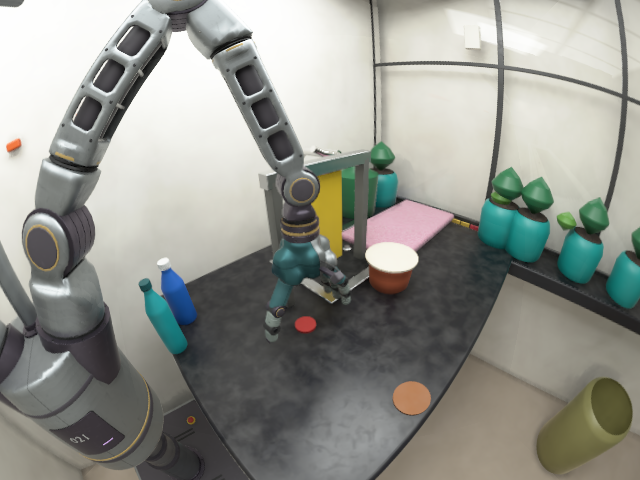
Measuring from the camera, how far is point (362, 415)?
0.474 meters

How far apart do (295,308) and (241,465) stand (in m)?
0.490

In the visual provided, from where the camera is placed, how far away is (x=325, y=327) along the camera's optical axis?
716mm

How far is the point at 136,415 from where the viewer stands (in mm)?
432

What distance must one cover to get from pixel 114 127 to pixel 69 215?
0.175m

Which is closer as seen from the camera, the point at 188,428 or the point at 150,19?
the point at 150,19

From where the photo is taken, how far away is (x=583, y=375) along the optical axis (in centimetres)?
85.5

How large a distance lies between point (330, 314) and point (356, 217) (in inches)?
14.06

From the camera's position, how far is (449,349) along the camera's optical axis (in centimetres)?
60.4

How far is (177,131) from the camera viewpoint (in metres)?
0.766

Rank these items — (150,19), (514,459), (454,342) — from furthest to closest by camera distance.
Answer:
1. (514,459)
2. (454,342)
3. (150,19)

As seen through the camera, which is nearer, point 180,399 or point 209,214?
point 209,214

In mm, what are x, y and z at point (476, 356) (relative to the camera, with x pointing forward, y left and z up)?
(1494, -1107, -824)

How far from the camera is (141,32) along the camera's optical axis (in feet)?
0.814

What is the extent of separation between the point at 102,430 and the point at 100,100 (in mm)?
652

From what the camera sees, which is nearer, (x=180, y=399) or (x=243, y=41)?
(x=243, y=41)

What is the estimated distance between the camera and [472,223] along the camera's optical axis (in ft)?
4.067

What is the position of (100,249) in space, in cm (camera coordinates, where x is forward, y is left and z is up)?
(69.0, 76.9, -3.3)

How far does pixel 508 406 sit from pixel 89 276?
80.36 inches

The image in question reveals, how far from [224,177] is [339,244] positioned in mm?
519

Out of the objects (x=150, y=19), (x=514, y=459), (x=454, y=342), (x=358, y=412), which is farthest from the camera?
(x=514, y=459)

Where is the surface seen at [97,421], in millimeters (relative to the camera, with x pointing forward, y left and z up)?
(315, 477, -389)

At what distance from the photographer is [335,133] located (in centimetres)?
128.6
